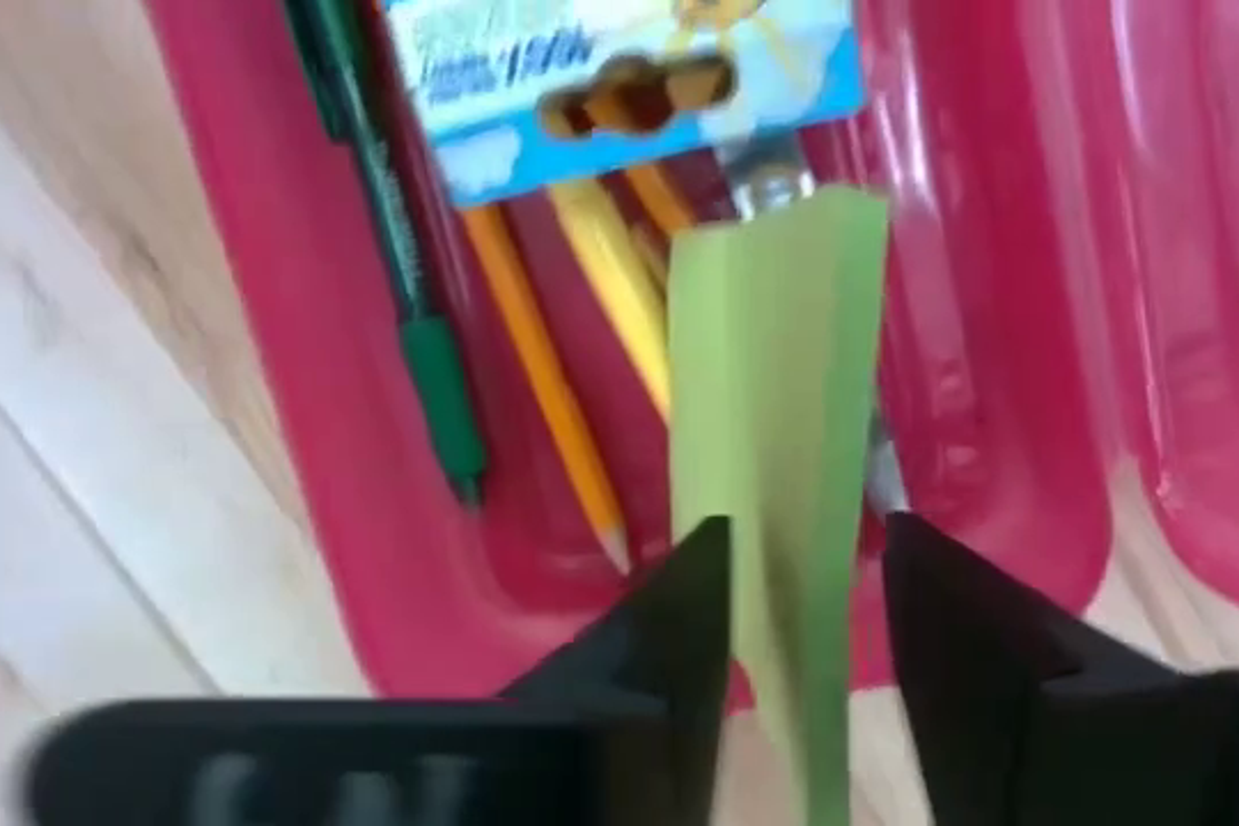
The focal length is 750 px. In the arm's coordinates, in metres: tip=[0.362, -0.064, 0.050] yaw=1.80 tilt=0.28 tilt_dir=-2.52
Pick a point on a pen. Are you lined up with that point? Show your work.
Pen: pixel (340, 95)
Where the gripper would land: (800, 543)
Error right in the image ≈ -0.095 m
Error up in the image ≈ 0.079 m
Image right, in the arm's axes = (cos(yaw), sin(yaw)) = (cos(1.80), sin(1.80)) = (-0.227, 0.974)
Image up, in the arm's axes = (-sin(yaw), cos(yaw)) = (-0.974, -0.227)
Move = error right × image right + error up × image up = -0.095 × (-0.227, 0.974) + 0.079 × (-0.974, -0.227) = (-0.055, -0.110) m
Target = tip + move = (0.362, -0.064) + (-0.055, -0.110) = (0.307, -0.174) m
Length of the move = √((-0.055)² + (-0.110)²) = 0.123 m
Lined up (within 0.02 m)? 0.123 ≥ 0.02, so no
